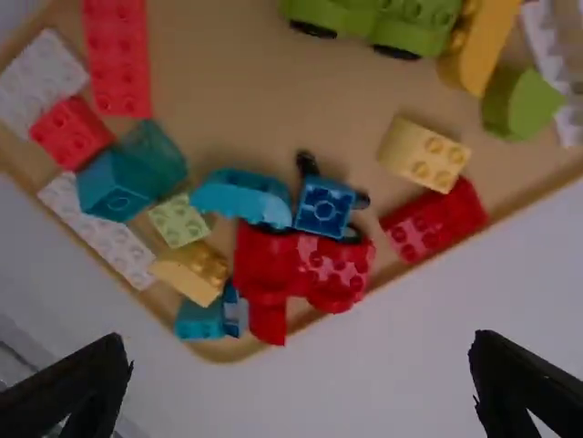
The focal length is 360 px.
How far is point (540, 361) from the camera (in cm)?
7.4
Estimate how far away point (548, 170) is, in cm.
24.4
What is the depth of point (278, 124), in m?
0.23
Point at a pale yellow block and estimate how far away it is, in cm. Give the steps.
Pixel: (425, 153)
Edges: (384, 139), (460, 173)
Apparent size = √((460 − 384)² + (173 − 139)²) = 83 px
True size ≈ 5.3 cm
Depth = focal length × true size / apparent size = 360 × 5.3 / 83 = 23.0 cm
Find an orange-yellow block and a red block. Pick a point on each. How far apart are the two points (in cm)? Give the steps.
Orange-yellow block: pixel (482, 44), depth ≈ 18.3 cm
Red block: pixel (434, 222), depth ≈ 23.5 cm
Gap in the image plane ≈ 9.2 cm
Depth gap = 23.5 − 18.3 = 5.2 cm
Straight-line distance = √(gap in the image plane² + depth gap²) = √(9.2² + 5.2²) = 10.6 cm
